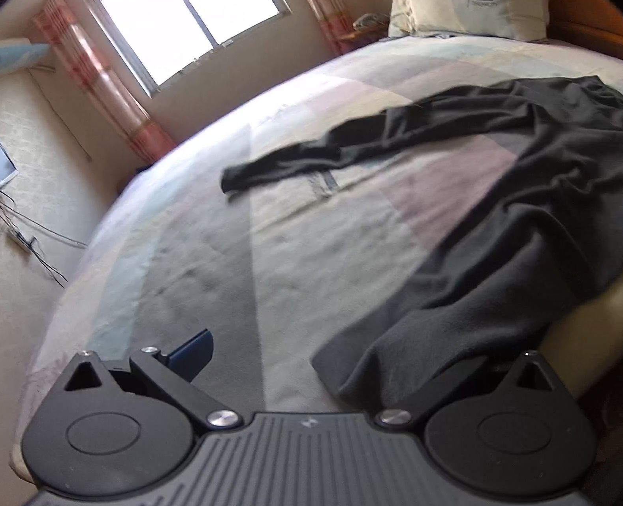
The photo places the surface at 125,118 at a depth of 1.91 m.
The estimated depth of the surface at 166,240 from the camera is 0.53 m.
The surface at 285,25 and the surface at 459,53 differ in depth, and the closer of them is the surface at 459,53.
